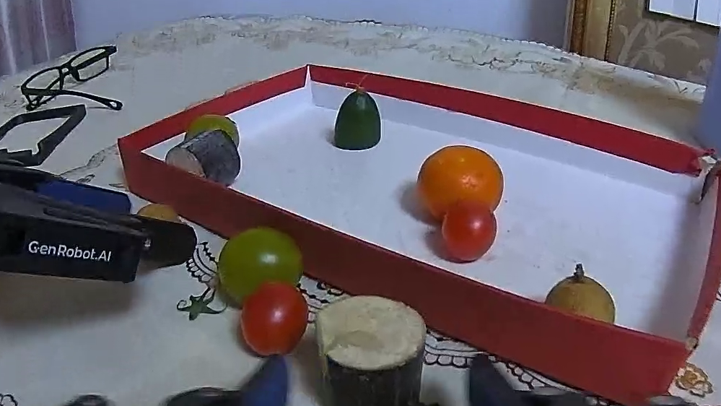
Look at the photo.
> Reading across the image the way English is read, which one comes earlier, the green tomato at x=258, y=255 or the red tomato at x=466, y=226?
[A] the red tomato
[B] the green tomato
B
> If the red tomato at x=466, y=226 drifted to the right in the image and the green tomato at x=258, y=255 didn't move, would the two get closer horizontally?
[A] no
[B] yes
A
